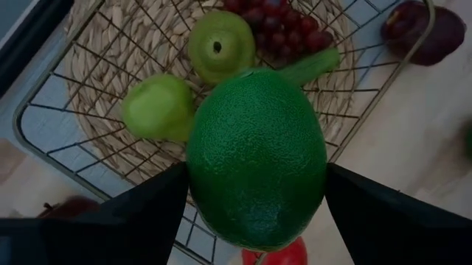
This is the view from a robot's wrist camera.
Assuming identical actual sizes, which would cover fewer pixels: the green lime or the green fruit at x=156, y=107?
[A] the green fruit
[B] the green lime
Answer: A
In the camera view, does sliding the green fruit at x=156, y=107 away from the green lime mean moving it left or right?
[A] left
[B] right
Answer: A
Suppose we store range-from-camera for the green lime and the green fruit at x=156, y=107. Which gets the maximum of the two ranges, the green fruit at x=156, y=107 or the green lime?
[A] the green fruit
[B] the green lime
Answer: A
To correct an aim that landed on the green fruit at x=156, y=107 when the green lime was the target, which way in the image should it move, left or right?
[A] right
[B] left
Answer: A
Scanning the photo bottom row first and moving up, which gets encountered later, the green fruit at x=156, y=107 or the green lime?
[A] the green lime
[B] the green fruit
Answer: B
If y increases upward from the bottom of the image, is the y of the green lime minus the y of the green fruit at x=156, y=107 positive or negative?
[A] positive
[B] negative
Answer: B
